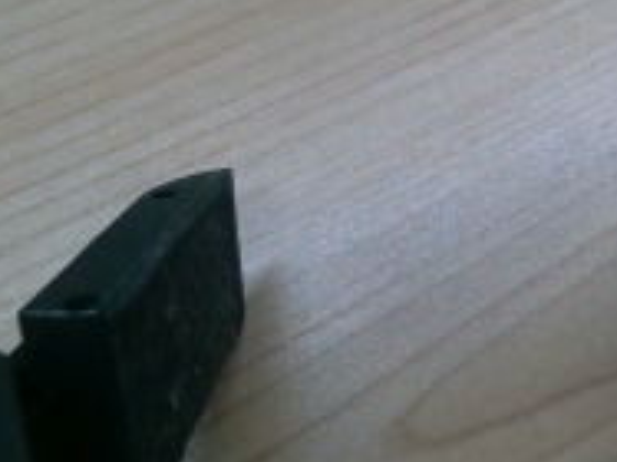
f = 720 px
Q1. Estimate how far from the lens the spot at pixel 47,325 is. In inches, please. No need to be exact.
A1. 3in.

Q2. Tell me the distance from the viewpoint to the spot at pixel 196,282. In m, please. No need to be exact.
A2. 0.08m.

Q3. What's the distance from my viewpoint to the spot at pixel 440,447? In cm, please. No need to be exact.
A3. 10cm.

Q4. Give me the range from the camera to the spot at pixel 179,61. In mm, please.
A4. 133mm.

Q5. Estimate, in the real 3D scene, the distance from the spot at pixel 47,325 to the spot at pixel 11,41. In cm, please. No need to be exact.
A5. 9cm.

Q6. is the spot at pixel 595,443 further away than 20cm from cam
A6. Nope.

